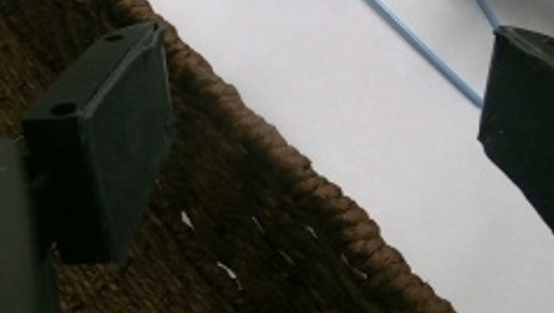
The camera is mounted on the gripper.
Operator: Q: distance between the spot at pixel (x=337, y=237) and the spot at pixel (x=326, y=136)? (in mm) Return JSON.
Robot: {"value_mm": 154}
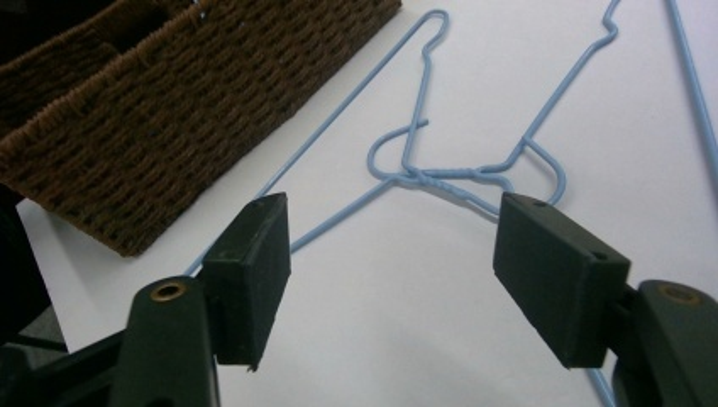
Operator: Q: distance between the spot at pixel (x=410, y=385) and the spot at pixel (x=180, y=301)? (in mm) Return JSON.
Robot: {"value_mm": 146}
